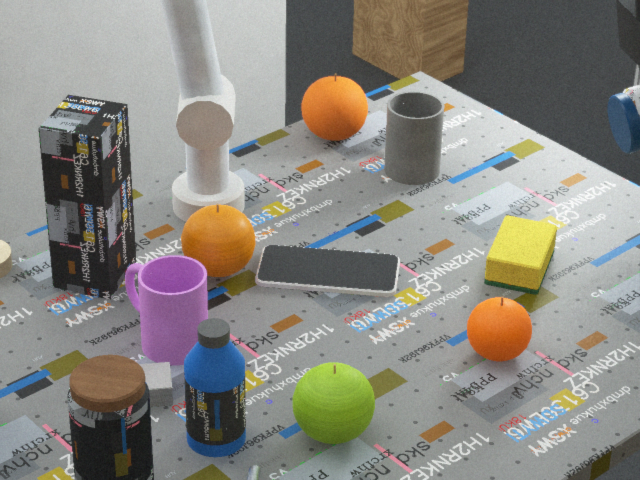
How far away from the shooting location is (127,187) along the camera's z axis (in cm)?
174.4

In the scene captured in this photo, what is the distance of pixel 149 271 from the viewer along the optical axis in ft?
5.448

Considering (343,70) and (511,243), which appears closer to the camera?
(511,243)

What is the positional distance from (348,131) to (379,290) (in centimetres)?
31.8

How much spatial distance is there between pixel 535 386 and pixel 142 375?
0.438 metres

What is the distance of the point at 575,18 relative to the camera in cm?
386.6

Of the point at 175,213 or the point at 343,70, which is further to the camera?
the point at 343,70

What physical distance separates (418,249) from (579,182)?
0.840 feet

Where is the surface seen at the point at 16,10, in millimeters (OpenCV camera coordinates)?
(-395, -299, 2088)

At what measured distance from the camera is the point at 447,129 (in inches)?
81.78

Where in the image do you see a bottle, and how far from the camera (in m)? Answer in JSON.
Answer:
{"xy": [215, 392], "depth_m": 1.500}

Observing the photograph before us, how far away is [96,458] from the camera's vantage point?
4.687 feet

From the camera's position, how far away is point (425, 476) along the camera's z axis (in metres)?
1.527

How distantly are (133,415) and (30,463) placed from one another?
175 millimetres

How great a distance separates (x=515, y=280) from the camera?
1.773 m

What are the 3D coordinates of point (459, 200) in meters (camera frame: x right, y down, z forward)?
(0.168, -0.048, 1.935)

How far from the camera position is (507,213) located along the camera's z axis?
6.277ft

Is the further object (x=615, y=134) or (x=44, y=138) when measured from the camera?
(x=615, y=134)

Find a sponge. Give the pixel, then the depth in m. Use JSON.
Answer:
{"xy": [520, 255], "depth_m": 1.774}
